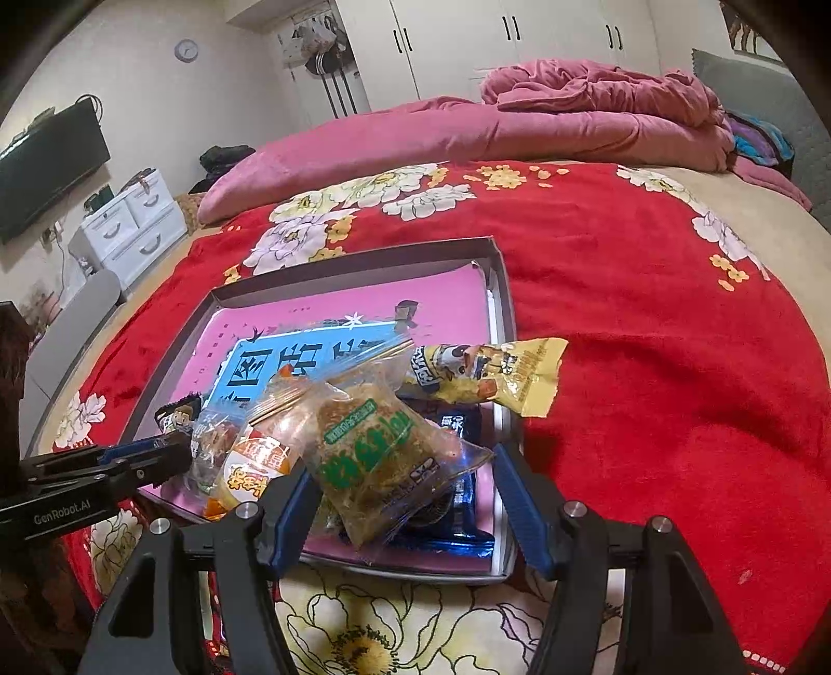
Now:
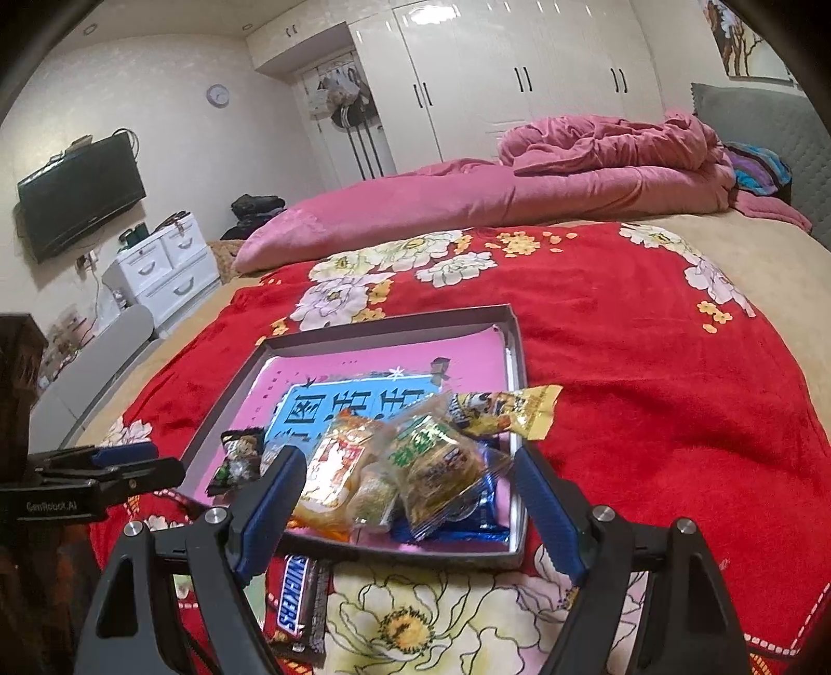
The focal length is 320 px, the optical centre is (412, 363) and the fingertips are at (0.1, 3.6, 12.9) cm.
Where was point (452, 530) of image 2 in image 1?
[419, 536]
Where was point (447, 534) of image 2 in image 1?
[412, 540]
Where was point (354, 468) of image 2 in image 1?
[293, 445]
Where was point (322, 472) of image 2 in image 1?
[257, 453]
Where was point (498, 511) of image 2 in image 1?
[478, 512]
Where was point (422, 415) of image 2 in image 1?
[379, 373]
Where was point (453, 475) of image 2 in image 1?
[417, 464]
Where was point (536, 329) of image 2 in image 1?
[525, 268]
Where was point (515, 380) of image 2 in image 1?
[500, 330]
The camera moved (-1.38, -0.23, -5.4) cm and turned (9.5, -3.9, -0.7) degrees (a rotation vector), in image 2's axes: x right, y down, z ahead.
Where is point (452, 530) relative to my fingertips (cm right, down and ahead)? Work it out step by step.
In image 1: (419, 536)
Lens distortion: noticeable, but triangulation still works here
Without the rotation = (419, 536) rotated by (-9.5, 3.9, 0.7) degrees = (440, 613)
Disparity in y = 613 - 530 = 83 px
Pixels from centre = 613 - 363 = 250 px
Depth = (focal length · move down - pixels from centre · move ahead) / disparity = (320 · (-0.23) - 250 · (-5.4)) / 83 = (-73.6 - (-1350)) / 83 = 1276.4 / 83 = 15.4 cm
Right of the camera ≈ 2.2 cm
Down from the camera ≈ 8.9 cm
Offset = (right, down, depth) - fingertips = (2.2, 8.9, 15.4) - (0.1, 3.6, 12.9) = (2.1, 5.3, 2.5) cm
Between the fingers? no
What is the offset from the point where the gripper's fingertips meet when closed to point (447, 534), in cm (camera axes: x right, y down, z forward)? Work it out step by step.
In image 1: (412, 540)
Lens distortion: noticeable, but triangulation still works here
Without the rotation = (412, 540) rotated by (-9.5, 3.9, 0.7) degrees = (432, 618)
Disparity in y = 618 - 534 = 84 px
Pixels from centre = 618 - 363 = 255 px
Depth = (focal length · move down - pixels from centre · move ahead) / disparity = (320 · (-0.23) - 255 · (-5.4)) / 84 = (-73.6 - (-1377)) / 84 = 1303.4 / 84 = 15.5 cm
Right of the camera ≈ 1.9 cm
Down from the camera ≈ 9.2 cm
Offset = (right, down, depth) - fingertips = (1.9, 9.2, 15.5) - (0.1, 3.6, 12.9) = (1.8, 5.6, 2.6) cm
Between the fingers? no
